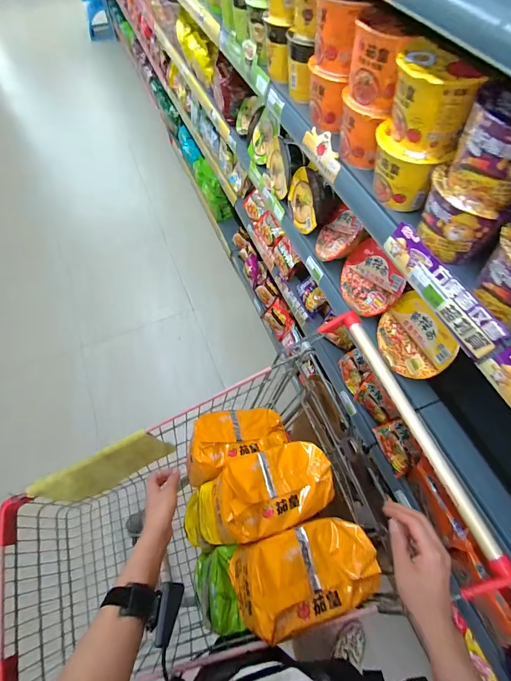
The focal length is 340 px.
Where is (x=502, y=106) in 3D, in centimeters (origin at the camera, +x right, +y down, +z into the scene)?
(27.9, -26.4, 38.1)

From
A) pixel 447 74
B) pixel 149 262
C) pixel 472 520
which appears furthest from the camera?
pixel 149 262

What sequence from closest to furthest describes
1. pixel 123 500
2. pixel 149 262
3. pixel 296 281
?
pixel 123 500 < pixel 296 281 < pixel 149 262

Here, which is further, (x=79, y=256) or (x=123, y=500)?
(x=79, y=256)

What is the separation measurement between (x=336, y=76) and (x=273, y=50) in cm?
25.0

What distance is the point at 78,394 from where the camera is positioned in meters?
1.518

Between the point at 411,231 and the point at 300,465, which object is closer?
the point at 411,231

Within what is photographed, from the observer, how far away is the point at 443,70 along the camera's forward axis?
16.52 inches

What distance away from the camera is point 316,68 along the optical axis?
0.632 m

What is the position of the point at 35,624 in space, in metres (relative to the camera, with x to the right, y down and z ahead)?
(-0.421, 0.543, 0.644)

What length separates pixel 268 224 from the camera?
4.184 feet

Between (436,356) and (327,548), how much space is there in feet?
1.358

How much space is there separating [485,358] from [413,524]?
9.91 inches

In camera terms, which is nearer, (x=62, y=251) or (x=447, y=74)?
(x=447, y=74)

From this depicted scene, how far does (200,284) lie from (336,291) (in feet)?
3.427

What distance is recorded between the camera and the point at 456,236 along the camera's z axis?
1.603 feet

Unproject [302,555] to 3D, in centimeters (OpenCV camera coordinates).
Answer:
(7.7, 35.1, 55.0)

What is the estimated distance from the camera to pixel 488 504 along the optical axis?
621 millimetres

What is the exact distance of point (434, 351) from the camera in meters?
0.680

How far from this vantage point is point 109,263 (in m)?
1.792

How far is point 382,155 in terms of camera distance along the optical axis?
542 mm

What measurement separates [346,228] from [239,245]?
88.3 cm

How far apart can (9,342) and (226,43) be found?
1527mm
